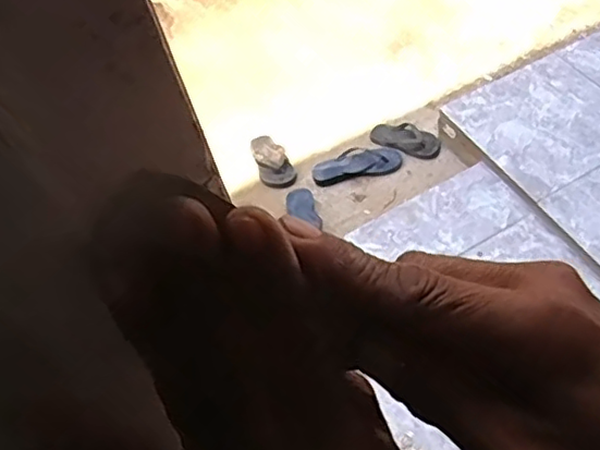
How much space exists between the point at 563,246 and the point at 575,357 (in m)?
1.230

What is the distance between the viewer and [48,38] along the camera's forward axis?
0.168 meters

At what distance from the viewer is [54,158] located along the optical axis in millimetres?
193

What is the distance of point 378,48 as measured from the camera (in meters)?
2.095

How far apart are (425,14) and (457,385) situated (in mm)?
2047

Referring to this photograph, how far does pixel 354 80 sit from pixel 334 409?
195.0 centimetres

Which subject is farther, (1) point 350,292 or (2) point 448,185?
(2) point 448,185

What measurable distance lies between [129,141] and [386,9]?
6.858ft

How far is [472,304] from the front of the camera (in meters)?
0.213

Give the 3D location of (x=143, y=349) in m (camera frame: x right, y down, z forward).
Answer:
(-0.049, 0.039, 0.231)

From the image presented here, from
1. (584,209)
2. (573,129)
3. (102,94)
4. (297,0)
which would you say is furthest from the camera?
(297,0)

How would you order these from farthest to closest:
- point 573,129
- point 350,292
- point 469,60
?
point 469,60
point 573,129
point 350,292

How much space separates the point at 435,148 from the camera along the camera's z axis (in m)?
1.677

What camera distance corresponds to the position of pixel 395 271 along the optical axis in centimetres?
22.1

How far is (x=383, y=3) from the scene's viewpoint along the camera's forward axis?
2.152 meters

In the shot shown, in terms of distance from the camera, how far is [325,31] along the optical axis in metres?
2.144

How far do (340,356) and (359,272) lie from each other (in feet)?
0.095

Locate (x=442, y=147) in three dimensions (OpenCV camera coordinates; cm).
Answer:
(37.3, -20.0, 166.4)

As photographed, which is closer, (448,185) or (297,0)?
(448,185)

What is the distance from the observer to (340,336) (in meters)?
0.223

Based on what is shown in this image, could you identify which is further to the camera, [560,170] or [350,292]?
[560,170]

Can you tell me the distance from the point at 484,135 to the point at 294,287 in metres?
1.420

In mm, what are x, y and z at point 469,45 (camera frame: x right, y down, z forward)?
(553, -585, 2034)
